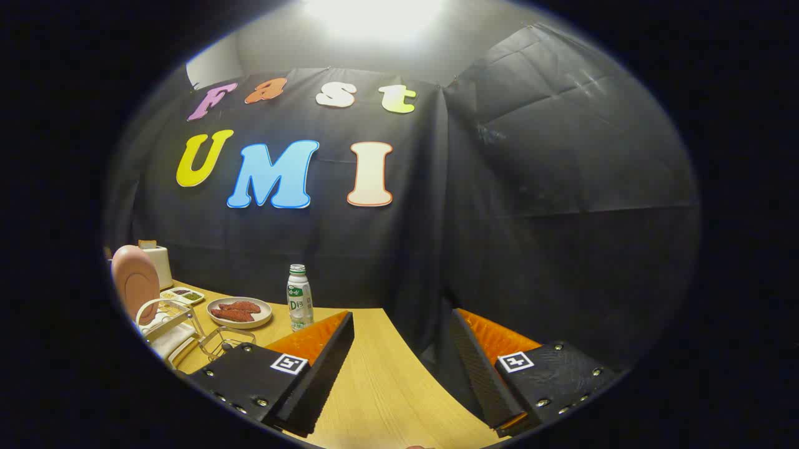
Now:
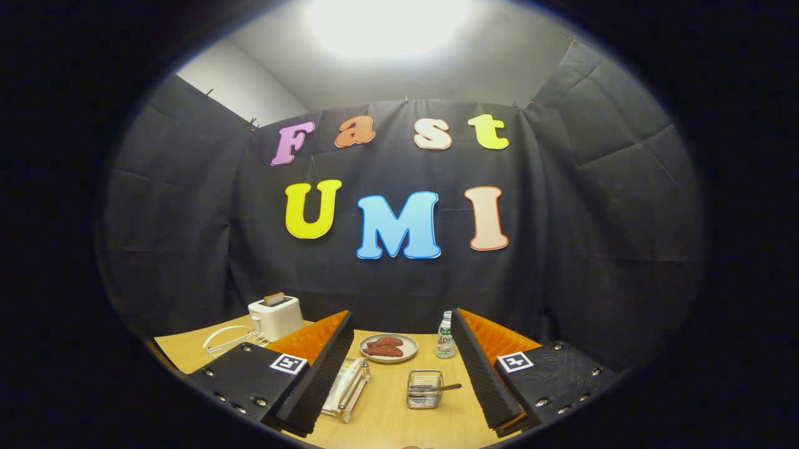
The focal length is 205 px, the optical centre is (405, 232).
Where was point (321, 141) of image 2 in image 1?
[236, 99]
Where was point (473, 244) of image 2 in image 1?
[350, 198]
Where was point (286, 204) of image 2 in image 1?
[183, 154]
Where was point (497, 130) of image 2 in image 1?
[406, 97]
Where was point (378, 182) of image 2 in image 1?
[267, 132]
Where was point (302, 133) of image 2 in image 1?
[223, 92]
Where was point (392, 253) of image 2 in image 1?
[259, 201]
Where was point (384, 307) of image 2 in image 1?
[246, 266]
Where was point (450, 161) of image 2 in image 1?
[346, 117]
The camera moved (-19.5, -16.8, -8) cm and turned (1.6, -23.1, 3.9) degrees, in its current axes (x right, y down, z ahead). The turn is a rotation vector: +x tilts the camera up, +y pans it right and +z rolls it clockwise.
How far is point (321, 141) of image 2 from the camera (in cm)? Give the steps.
Same point in image 1: (236, 99)
Lens distortion: too large to triangulate
Estimated depth ~ 93.3 cm
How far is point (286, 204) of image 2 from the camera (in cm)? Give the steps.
Same point in image 1: (183, 154)
Lens distortion: too large to triangulate
Estimated depth ~ 88.3 cm
